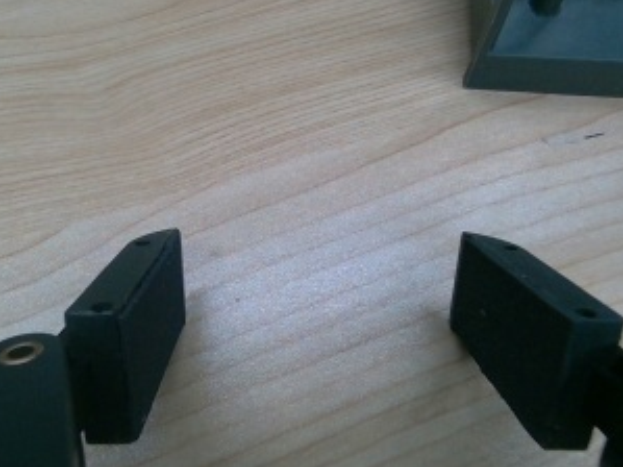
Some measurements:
Input: I want to know how far the basket seen at (596, 38) is from the spot at (217, 40). Answer in a sentence.
Output: The segment joining the basket seen at (596, 38) and the spot at (217, 40) has a length of 12.0 cm.
Input: From the viewpoint of this shot, is the basket seen at (596, 38) under 20 cm away?
Output: yep
Input: the spot at (455, 353) or the spot at (361, 142) nearer to camera
Answer in a sentence.
Output: In the depth comparison of the spot at (455, 353) and the spot at (361, 142), the closer one is the spot at (455, 353).
Input: the spot at (76, 28) vs the spot at (155, 407), which is further away
Answer in a sentence.
Output: Of the spot at (76, 28) and the spot at (155, 407), the more remote from the camera is the spot at (76, 28).
Input: Between the spot at (217, 40) and the spot at (173, 407), which is nearer the lens? Answer in a sentence.
Output: Comparing how far the spot at (173, 407) and the spot at (217, 40) are from the camera, the nearer is the spot at (173, 407).
Input: i need the depth for the spot at (417, 134)
Answer in a sentence.
Output: The estimated depth of the spot at (417, 134) from the camera is 14.0 cm.
